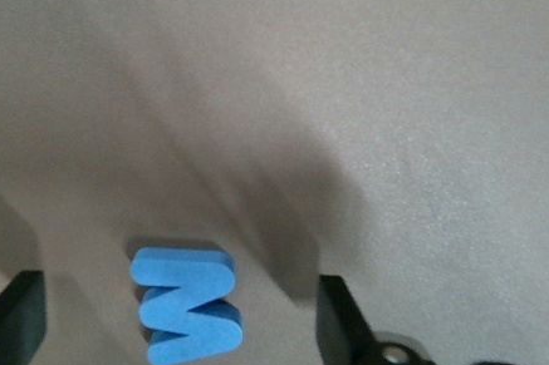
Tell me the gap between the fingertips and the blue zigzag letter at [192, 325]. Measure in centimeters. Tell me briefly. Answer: The Euclidean distance from the gripper fingertips to the blue zigzag letter at [192, 325] is 1.5cm.
